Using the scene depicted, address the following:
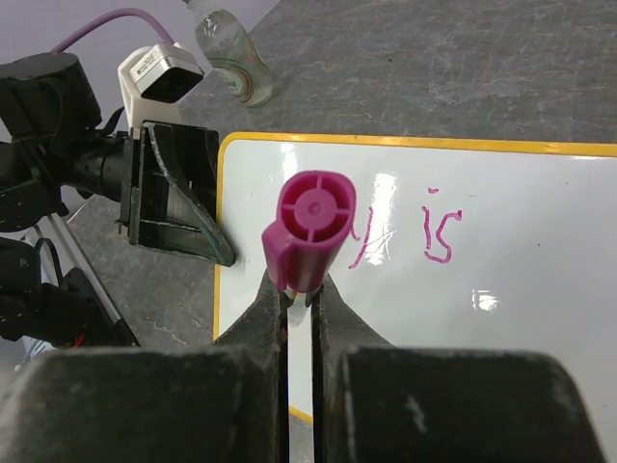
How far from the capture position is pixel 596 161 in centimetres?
17.1

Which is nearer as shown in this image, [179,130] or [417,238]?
[417,238]

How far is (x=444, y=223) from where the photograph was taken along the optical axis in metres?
0.212

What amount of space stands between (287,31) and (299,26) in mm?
23

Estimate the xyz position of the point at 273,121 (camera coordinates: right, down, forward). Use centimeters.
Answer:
(-4.7, -15.7, 53.4)

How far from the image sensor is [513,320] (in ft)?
0.644

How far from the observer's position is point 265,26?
2.280 ft

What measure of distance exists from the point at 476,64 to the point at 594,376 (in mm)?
364

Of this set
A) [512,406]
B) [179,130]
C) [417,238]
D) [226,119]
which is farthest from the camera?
[226,119]

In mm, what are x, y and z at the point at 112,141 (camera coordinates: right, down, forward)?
(-169, -79, 325)

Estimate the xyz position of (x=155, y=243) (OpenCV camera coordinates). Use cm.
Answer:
(-12.8, 1.0, 31.8)

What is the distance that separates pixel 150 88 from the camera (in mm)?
290

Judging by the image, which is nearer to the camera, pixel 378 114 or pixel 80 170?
pixel 80 170

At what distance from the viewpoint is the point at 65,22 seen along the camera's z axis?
0.576 meters

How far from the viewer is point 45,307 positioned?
42.0cm

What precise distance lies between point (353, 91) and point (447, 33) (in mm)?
137

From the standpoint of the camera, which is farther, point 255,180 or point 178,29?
point 178,29

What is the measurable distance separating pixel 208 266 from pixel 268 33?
0.465 m

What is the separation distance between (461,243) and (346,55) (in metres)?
0.423

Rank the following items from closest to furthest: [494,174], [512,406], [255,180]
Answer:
[512,406]
[494,174]
[255,180]

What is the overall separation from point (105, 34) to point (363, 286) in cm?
63.7

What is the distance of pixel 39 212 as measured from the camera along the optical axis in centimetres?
33.4

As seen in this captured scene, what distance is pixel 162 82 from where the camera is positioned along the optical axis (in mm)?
292
